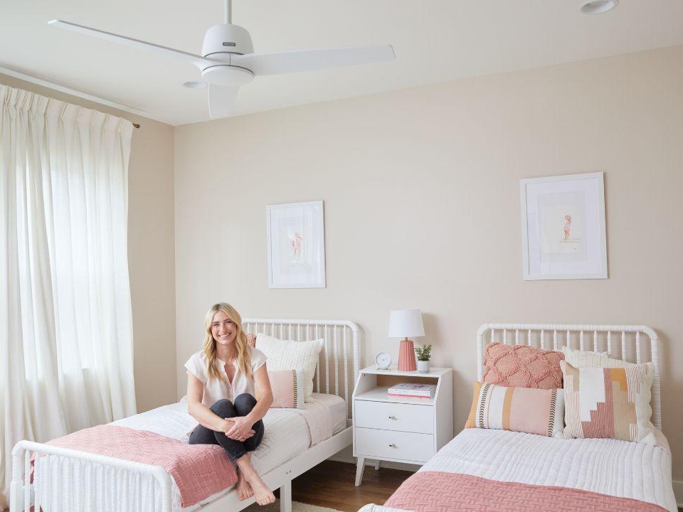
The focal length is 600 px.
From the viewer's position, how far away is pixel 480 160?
12.6 ft

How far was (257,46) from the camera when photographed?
326 cm

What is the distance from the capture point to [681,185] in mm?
3352

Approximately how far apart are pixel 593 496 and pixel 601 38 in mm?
2382

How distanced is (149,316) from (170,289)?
12.5 inches

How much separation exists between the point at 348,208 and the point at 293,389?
134cm

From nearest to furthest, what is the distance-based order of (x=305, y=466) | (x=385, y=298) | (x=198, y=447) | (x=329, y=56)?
(x=329, y=56) < (x=198, y=447) < (x=305, y=466) < (x=385, y=298)

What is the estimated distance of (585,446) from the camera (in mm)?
2792

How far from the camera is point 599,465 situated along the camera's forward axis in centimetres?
252

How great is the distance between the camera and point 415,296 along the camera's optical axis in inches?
158

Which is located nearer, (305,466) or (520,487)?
(520,487)

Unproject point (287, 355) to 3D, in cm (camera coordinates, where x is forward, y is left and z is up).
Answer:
(403, 36, -67)

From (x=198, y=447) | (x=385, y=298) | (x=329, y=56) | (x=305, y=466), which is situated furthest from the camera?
(x=385, y=298)

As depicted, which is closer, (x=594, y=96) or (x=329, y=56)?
(x=329, y=56)

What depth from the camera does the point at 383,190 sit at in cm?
414

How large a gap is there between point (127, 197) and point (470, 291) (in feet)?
8.32

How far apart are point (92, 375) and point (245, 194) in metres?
1.70

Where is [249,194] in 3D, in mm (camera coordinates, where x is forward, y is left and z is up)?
(4641, 716, 478)

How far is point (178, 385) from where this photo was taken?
4.89 m

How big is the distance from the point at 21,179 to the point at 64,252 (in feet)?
1.73

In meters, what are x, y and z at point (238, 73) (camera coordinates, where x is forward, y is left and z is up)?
(2.11, 0.36, 0.64)

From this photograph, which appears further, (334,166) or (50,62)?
(334,166)

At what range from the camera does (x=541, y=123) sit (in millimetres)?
3690
